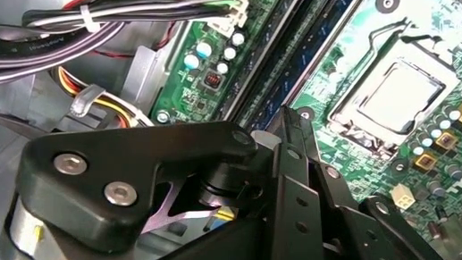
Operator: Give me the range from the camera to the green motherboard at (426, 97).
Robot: Its depth is about 200 millimetres.
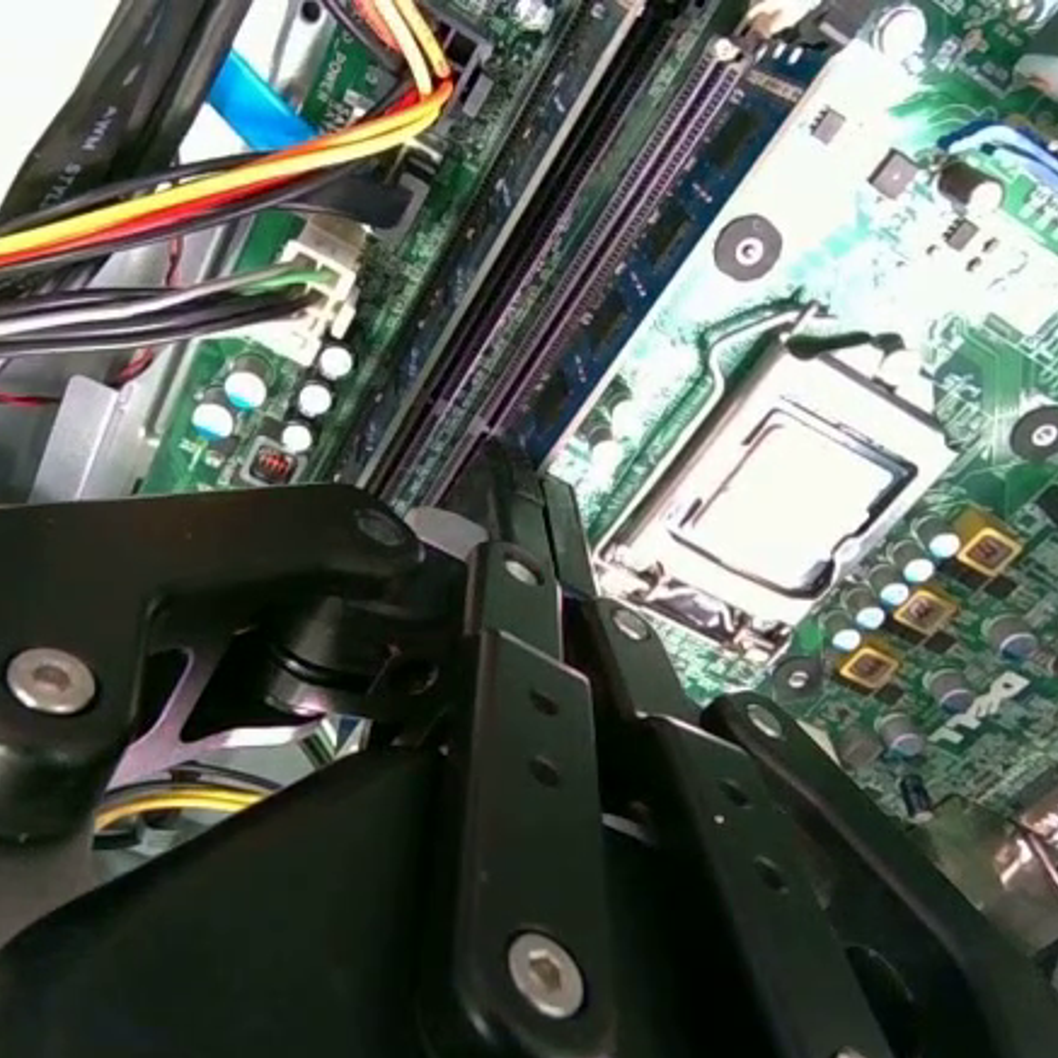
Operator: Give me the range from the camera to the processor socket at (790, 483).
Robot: Its depth is about 194 millimetres.
